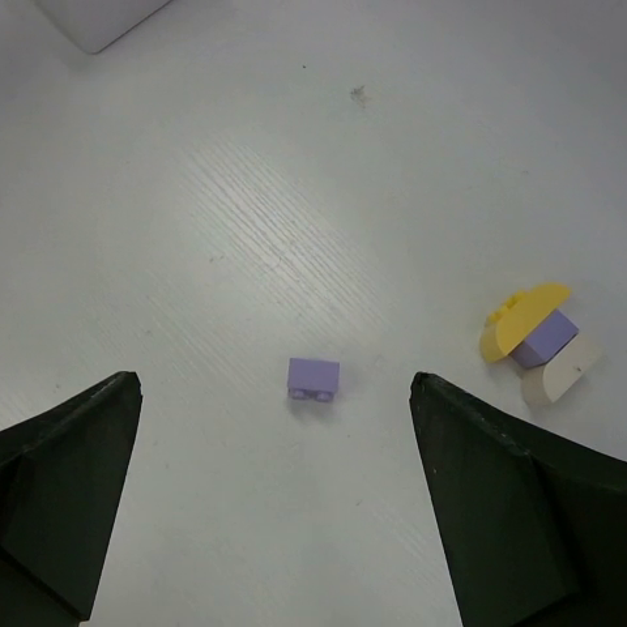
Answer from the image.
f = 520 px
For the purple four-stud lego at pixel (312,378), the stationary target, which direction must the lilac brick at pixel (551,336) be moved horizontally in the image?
Left.
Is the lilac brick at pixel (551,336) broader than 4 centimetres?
Nope.
